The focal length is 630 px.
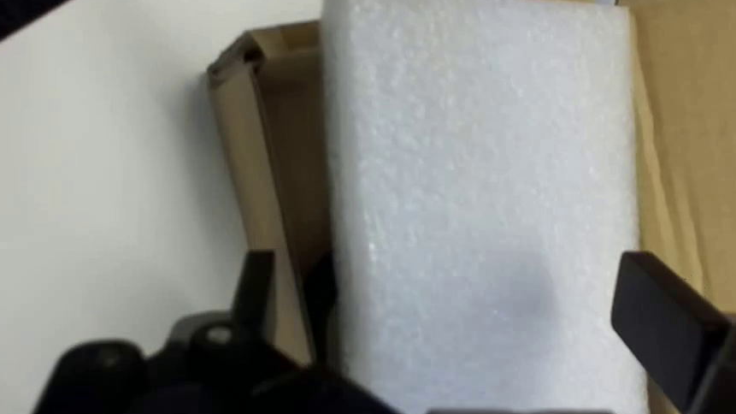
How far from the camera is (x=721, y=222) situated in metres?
0.222

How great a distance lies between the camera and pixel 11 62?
166 mm

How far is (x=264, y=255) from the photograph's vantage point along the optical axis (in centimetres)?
15.2

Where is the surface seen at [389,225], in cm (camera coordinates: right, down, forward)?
(0.5, 0.5, 16.7)

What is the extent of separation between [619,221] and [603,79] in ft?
0.147

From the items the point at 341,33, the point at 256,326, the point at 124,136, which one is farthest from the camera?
the point at 124,136

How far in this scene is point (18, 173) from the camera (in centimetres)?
16.6

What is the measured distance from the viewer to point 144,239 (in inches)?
7.16

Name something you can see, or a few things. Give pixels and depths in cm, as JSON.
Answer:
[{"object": "foam", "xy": [492, 174], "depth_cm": 18.2}, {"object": "box", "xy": [256, 174], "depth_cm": 17.4}]

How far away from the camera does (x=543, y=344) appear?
19.2cm

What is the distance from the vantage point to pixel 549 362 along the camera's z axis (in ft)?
0.634

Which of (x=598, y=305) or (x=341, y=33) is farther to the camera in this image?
(x=598, y=305)

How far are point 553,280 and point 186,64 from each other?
0.129m

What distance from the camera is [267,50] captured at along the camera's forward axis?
0.538ft

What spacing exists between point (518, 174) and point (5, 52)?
0.484ft

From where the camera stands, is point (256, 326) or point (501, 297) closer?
point (256, 326)

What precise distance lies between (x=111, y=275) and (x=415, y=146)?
0.310 feet

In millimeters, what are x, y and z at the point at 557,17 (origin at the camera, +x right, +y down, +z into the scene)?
(56, -56, 189)
